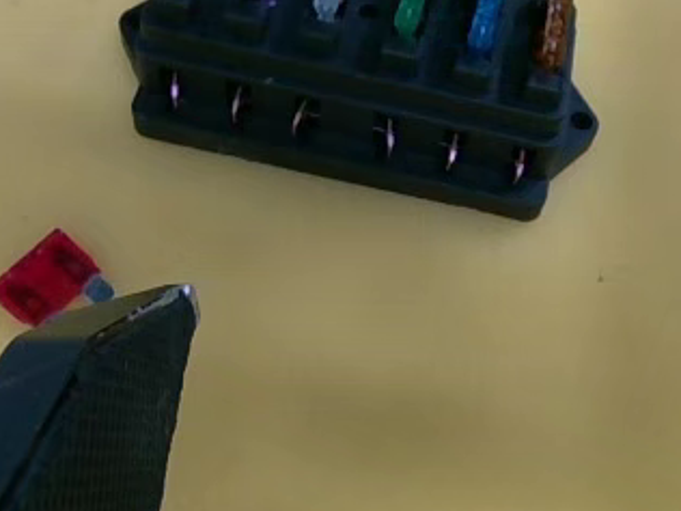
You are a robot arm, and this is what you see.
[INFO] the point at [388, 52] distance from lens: 17.5 cm
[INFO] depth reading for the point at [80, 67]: 20.8 cm
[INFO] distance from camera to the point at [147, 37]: 18.2 cm
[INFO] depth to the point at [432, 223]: 19.1 cm
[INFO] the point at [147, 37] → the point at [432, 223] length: 7.3 cm
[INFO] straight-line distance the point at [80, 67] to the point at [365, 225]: 8.0 cm
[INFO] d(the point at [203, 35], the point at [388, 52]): 3.9 cm
